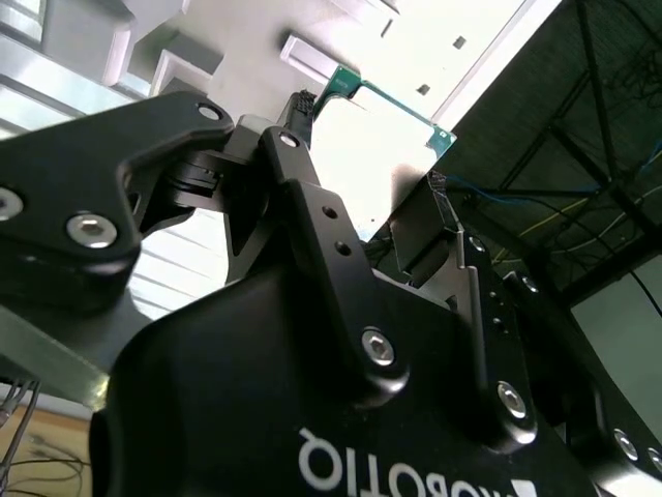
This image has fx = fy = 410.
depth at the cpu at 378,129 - 14cm
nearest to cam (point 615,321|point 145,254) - Point 145,254
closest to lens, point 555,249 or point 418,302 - Point 418,302
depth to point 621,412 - 10cm
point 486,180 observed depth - 132cm
